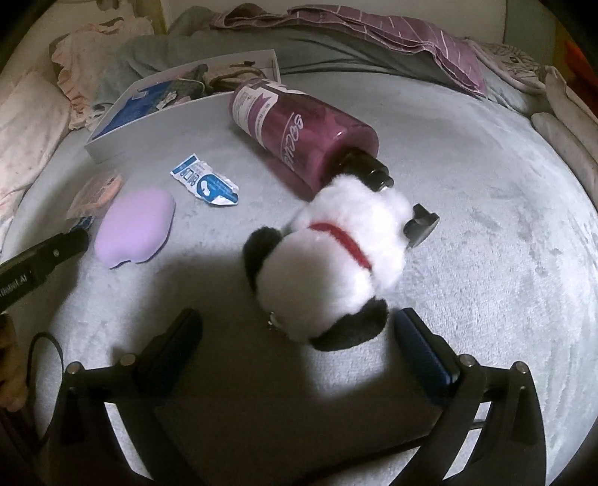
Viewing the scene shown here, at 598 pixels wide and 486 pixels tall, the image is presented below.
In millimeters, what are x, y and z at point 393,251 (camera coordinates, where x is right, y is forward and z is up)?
(38, 86, -2)

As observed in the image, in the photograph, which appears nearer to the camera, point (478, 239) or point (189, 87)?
point (478, 239)

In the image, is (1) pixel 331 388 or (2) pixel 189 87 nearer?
(1) pixel 331 388

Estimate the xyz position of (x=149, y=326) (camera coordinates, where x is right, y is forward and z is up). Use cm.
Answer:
(-8.0, 10.0, -4.4)

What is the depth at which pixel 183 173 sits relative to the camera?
165mm

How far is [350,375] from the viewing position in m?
0.09

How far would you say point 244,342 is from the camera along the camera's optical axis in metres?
0.10

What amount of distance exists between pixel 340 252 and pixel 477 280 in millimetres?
93

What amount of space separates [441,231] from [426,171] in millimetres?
62

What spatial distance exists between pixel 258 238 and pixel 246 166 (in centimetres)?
8.5

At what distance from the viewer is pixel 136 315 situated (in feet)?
0.34

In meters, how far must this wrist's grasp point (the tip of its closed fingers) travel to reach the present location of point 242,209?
0.07

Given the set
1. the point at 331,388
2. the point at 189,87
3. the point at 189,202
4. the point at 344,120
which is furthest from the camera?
the point at 189,87

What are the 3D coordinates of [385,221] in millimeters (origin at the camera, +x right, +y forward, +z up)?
(36, 87, 10)

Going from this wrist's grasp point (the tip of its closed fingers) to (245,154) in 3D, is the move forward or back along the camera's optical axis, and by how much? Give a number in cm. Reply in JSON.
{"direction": "forward", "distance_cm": 4.6}

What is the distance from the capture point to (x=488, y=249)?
113mm

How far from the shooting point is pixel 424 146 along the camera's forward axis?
0.18 m

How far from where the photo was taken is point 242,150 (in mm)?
179

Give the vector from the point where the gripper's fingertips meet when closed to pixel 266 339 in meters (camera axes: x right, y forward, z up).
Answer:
(-0.015, -0.031, -0.006)

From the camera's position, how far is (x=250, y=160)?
17.0 cm

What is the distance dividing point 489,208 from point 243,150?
20.9cm

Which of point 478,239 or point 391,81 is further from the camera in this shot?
point 391,81

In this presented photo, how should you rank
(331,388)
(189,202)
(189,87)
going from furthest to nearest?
1. (189,87)
2. (189,202)
3. (331,388)

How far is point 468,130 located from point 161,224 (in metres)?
0.35

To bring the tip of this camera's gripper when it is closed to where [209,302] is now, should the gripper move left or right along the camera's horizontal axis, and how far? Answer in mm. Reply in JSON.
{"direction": "left", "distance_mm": 46}

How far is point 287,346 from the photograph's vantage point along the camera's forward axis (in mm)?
96

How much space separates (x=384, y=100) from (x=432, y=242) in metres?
0.23
